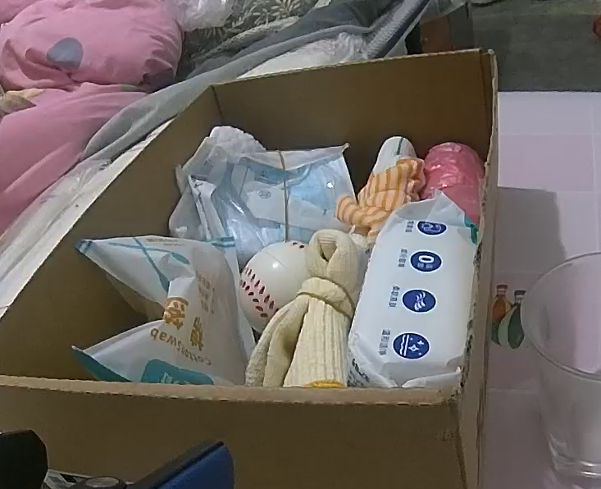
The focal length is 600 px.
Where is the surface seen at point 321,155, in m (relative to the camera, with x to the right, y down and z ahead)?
(0.014, -0.061, 0.423)

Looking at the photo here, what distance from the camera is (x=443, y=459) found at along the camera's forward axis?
0.553ft

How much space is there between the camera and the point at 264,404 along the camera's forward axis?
173 mm

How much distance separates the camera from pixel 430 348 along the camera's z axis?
0.219 meters

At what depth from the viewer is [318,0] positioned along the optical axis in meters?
0.821

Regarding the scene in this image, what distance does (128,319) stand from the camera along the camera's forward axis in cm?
33.2

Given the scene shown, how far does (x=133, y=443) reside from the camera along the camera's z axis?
0.207 metres

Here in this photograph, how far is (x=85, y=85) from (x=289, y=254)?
1.528 ft

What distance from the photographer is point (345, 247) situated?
0.958 ft

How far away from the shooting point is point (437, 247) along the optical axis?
0.264 m

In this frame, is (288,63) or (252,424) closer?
(252,424)

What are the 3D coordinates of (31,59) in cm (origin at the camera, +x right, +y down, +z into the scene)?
(-33.7, -22.6, 67.7)

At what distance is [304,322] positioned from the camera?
0.918 ft

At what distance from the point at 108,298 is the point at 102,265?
21 millimetres

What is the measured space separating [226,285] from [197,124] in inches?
5.86

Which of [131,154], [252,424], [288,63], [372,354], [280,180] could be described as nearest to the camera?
[252,424]

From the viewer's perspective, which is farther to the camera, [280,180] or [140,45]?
[140,45]

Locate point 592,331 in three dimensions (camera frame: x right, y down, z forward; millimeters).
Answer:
(126, 37, 243)

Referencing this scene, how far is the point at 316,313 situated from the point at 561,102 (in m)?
0.389

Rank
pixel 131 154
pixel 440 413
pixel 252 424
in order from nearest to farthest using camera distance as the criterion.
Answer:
1. pixel 440 413
2. pixel 252 424
3. pixel 131 154

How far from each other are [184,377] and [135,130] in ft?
1.119

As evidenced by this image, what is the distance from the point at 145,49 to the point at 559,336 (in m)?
0.616

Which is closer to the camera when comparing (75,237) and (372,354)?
(372,354)
